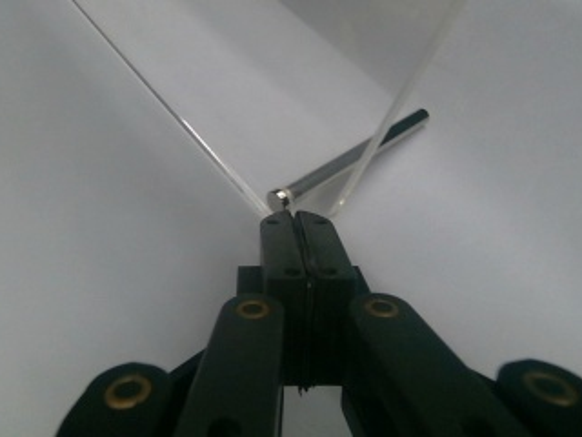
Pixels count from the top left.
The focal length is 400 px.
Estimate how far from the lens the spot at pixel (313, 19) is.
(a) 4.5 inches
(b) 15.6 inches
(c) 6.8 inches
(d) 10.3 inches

(c)

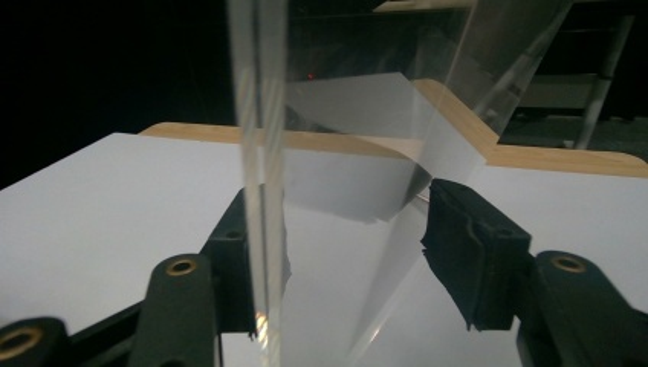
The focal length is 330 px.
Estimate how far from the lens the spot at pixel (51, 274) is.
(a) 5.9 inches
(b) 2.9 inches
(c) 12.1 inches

(c)

